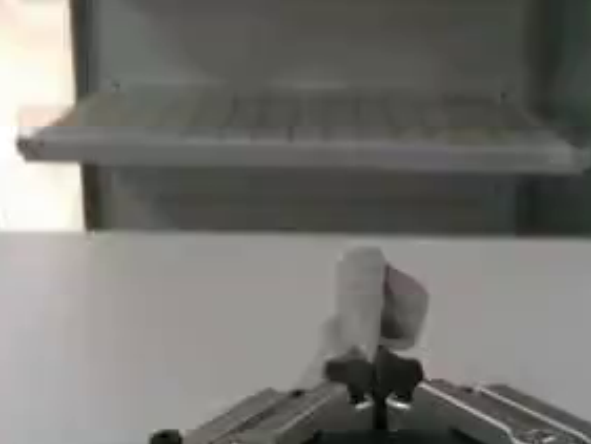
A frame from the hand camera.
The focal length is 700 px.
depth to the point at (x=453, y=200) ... 147.2cm.
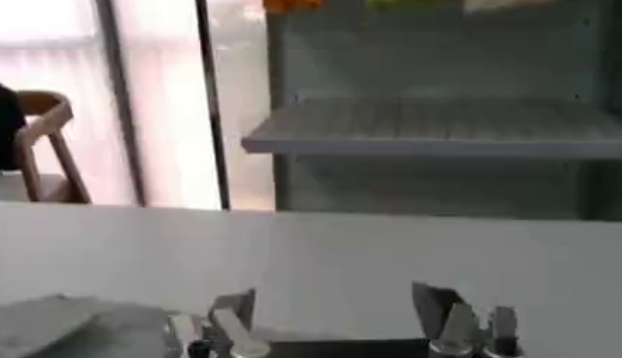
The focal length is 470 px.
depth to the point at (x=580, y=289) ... 38.0cm.
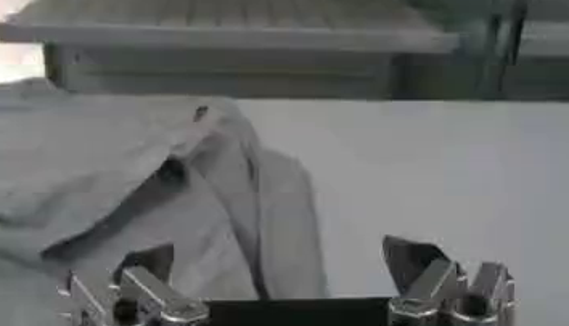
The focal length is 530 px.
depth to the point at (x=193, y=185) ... 36.3cm.
